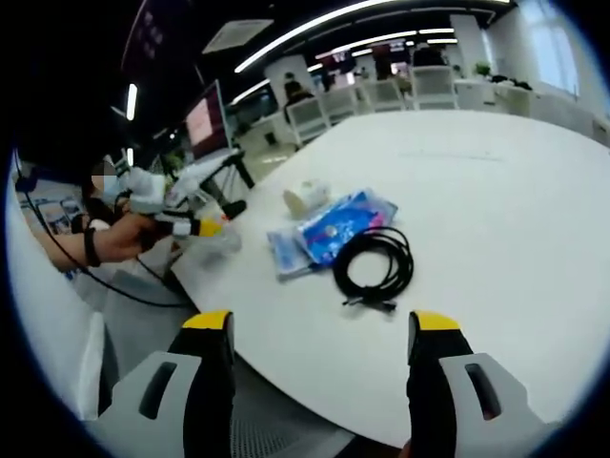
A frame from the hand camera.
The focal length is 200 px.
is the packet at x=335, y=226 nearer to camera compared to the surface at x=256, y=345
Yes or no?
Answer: no
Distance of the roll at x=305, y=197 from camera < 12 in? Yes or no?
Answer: no
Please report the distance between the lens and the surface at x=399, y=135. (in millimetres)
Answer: 620 mm
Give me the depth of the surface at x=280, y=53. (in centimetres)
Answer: 304.8 cm
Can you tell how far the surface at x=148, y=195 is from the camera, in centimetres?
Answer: 24.4 cm
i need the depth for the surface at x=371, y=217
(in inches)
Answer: 12.4 in
